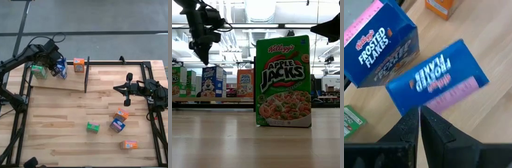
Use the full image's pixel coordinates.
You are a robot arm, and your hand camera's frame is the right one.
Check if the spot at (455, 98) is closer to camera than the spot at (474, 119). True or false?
true
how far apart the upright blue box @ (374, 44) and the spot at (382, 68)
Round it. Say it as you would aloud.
three centimetres
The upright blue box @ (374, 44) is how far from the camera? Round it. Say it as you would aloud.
eleven centimetres
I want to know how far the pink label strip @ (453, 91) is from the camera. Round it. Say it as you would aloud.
eleven centimetres
